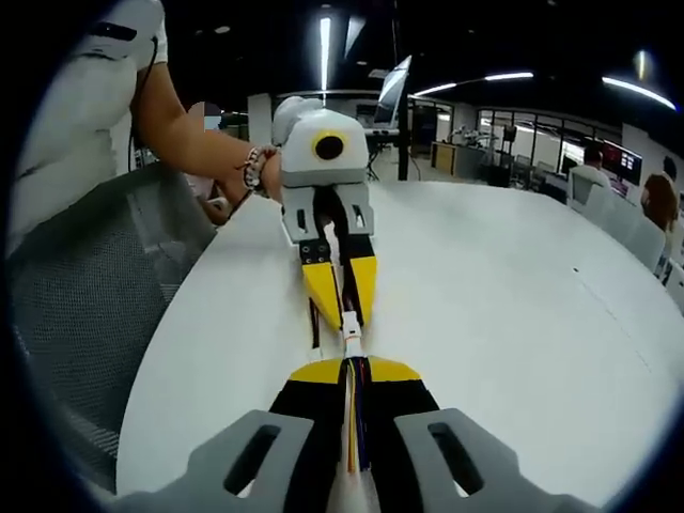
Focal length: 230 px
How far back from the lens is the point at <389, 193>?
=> Approximately 0.517 metres.
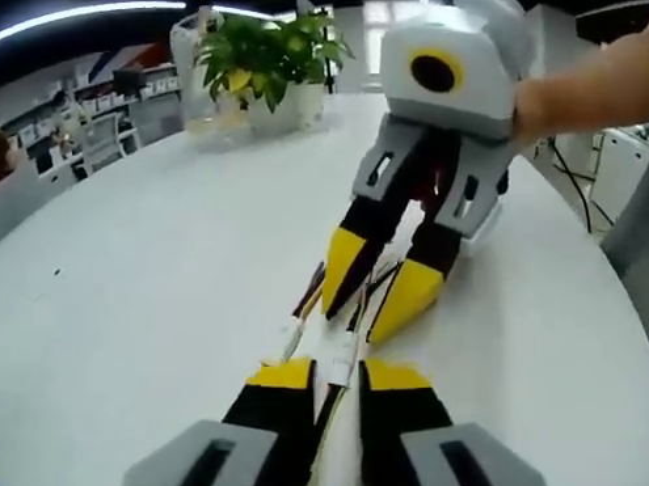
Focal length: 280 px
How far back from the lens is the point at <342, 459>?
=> Approximately 0.094 metres.
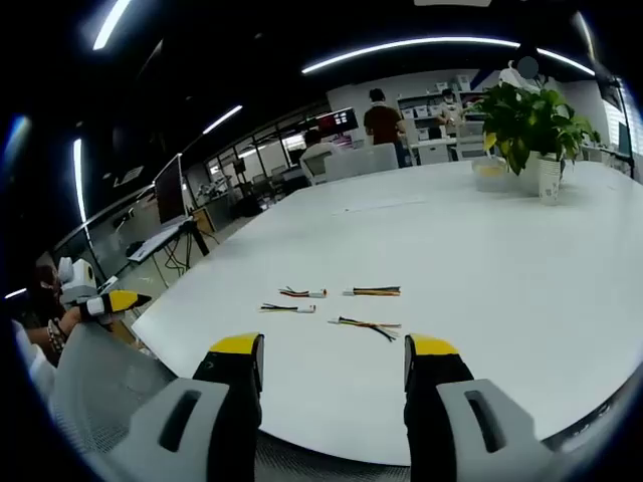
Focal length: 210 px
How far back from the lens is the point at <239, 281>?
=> Approximately 0.440 metres.
